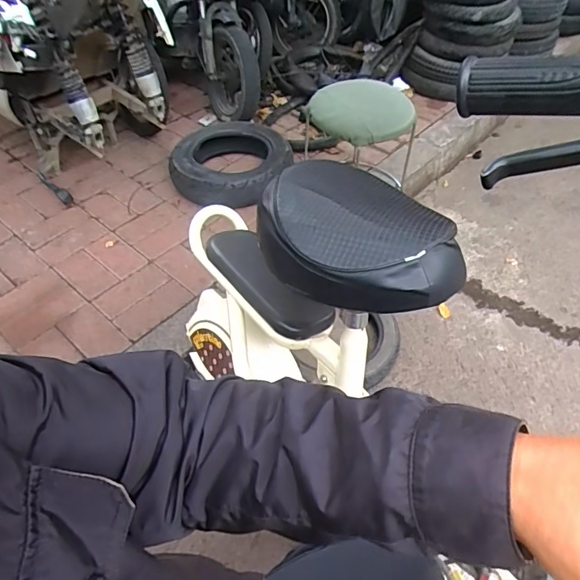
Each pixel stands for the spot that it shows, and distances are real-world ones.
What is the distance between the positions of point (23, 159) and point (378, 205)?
1411mm

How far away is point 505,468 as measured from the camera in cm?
19.6

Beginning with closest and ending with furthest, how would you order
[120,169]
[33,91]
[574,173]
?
[33,91] < [120,169] < [574,173]

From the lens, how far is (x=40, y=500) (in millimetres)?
229

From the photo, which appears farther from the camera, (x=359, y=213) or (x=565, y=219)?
(x=565, y=219)

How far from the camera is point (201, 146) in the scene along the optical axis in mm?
1561

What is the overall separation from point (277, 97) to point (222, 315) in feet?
3.70

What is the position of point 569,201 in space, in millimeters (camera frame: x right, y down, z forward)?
(1012, -319, 1663)

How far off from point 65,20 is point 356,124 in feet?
2.40

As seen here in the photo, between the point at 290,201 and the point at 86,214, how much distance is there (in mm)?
1032

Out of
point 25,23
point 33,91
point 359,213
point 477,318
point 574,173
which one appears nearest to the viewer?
point 359,213

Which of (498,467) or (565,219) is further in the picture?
(565,219)

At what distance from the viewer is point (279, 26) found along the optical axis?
6.590 feet

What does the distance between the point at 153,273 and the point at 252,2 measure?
1093mm

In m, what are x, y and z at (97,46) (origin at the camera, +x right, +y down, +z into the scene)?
(-0.497, -0.630, 1.219)

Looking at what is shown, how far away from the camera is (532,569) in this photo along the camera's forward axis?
0.84 meters

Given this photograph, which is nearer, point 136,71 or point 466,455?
point 466,455

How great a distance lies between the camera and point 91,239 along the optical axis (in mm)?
1367

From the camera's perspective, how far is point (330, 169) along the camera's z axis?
2.158 ft

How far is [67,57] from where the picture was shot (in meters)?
1.14

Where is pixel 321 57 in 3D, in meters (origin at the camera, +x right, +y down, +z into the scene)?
(0.132, -0.970, 1.929)

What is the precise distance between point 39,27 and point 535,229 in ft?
5.05

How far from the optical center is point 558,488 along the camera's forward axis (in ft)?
0.60
